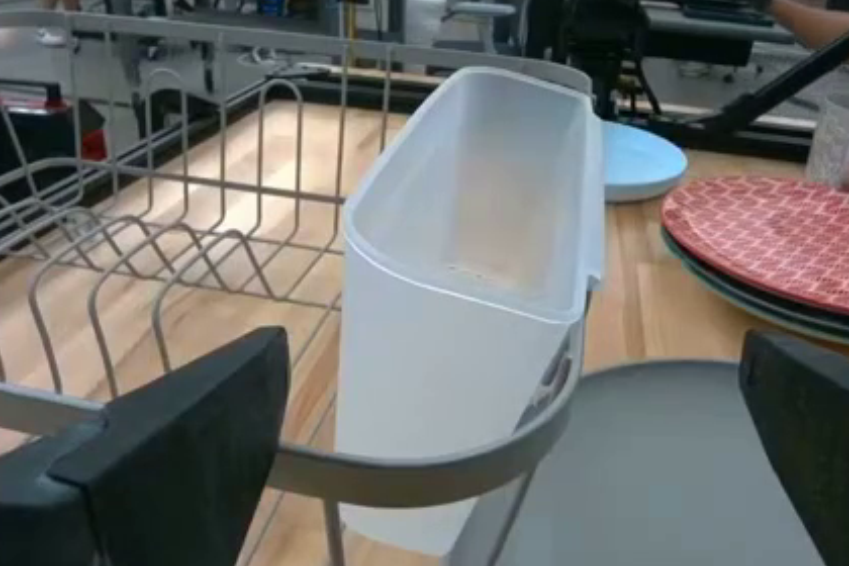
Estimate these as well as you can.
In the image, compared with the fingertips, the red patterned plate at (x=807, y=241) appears higher.
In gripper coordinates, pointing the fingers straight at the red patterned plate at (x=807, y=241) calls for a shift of 9in to the right and 4in down.
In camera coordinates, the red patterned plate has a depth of 18in.
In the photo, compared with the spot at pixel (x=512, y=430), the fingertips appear higher.
